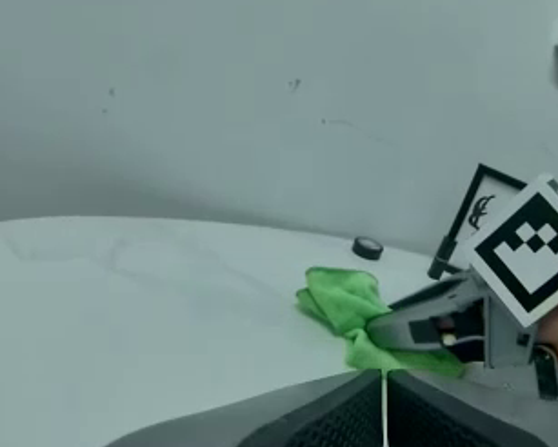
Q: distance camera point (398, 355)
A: 199 millimetres.
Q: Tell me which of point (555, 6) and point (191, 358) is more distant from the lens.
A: Point (555, 6).
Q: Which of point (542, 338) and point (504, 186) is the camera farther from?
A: Point (504, 186).
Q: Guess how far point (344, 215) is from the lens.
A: 457 millimetres.
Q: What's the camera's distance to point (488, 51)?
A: 358 millimetres.
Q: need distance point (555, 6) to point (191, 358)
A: 865 millimetres.
